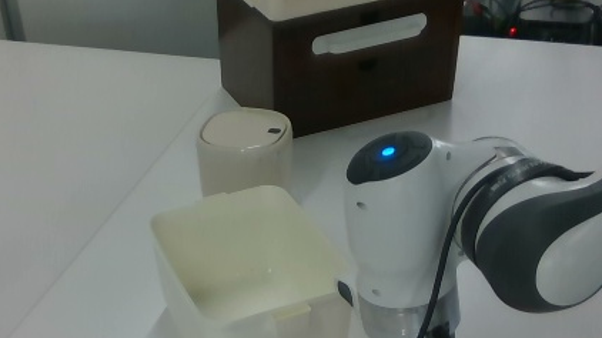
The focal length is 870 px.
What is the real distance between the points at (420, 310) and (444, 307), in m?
0.02
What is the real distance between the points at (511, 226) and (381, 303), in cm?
13.8
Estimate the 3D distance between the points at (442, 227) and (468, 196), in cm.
3.2
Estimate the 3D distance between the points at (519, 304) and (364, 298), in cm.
14.1
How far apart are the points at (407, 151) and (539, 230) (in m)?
0.12
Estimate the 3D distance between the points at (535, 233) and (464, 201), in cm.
8.5
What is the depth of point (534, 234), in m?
0.63
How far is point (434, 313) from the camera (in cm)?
74.0
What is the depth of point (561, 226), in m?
0.63
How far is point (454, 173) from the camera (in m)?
0.70
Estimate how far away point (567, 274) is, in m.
0.63
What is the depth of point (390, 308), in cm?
74.2
